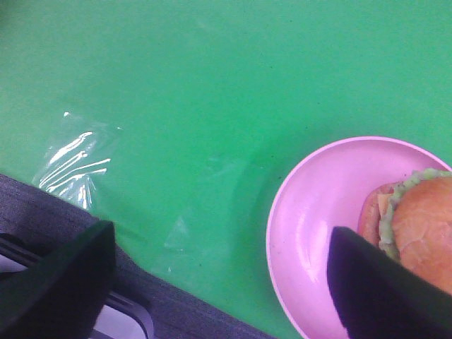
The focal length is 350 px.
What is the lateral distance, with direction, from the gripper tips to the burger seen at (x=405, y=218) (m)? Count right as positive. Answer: +0.14
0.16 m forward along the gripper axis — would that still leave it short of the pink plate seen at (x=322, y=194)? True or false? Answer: True.
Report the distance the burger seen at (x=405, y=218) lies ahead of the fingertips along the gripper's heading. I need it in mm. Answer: 131
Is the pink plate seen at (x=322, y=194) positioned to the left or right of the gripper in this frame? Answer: right
